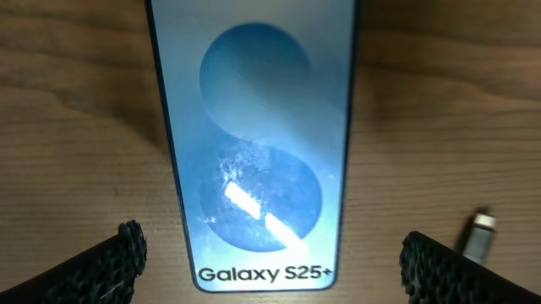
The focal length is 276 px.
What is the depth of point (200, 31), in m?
0.096
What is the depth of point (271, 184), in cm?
11.9
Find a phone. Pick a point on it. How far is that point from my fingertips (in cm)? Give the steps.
Where the fingertips would meet: pixel (269, 249), depth ≈ 9.5 cm
Phone: pixel (266, 262), depth ≈ 13.6 cm
Forward = object depth − fingertip depth = 13.6 − 9.5 = 4.1 cm
Right of the fingertips ≈ -0.2 cm
Down from the fingertips ≈ 2.1 cm
Straight-line distance = √(forward² + right² + down²) = √(4.1² + (-0.2)² + 2.1²) = 4.6 cm
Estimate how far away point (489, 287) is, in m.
0.061
